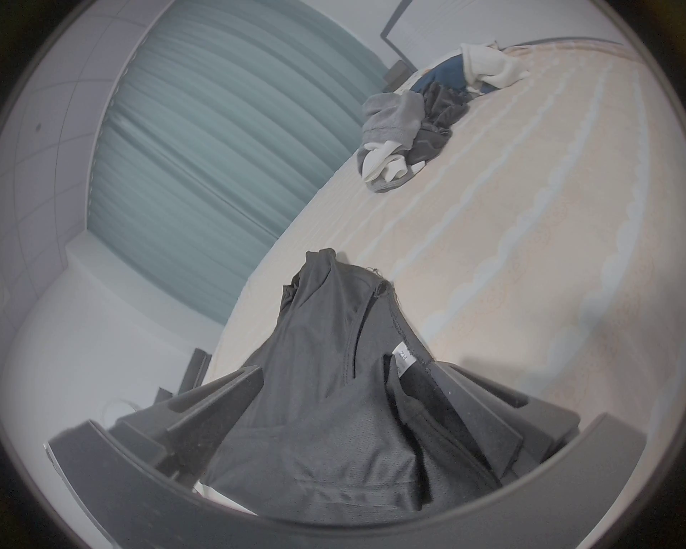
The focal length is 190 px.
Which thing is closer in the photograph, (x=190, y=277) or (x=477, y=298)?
(x=477, y=298)

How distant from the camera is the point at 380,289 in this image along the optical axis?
188mm

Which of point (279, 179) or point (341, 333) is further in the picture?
point (279, 179)

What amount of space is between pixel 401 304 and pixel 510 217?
12.4 cm

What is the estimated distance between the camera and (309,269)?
0.359 m

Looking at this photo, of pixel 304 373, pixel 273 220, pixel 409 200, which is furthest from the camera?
pixel 273 220

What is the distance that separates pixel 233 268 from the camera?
1798mm

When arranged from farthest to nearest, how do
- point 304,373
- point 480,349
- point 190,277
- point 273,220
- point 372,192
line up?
point 190,277, point 273,220, point 372,192, point 304,373, point 480,349

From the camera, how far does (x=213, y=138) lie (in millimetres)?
1077

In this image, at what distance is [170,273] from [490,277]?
2.640 metres

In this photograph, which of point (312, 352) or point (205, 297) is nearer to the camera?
point (312, 352)

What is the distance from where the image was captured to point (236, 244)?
1640 millimetres

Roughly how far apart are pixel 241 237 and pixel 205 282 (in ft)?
2.653

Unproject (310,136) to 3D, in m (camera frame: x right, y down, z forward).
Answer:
(-0.247, -1.050, 1.209)

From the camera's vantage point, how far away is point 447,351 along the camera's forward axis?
0.113 meters

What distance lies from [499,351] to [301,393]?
200 mm

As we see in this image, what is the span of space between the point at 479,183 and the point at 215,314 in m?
2.782

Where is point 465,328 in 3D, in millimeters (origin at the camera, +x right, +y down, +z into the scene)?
(85, 37, 111)

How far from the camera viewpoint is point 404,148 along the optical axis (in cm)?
26.0

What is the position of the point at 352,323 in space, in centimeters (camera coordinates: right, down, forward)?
(1.0, 5.2, 19.1)

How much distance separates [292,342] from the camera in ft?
0.895

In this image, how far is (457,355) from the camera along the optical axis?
0.347 feet

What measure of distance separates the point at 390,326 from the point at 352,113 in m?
1.619
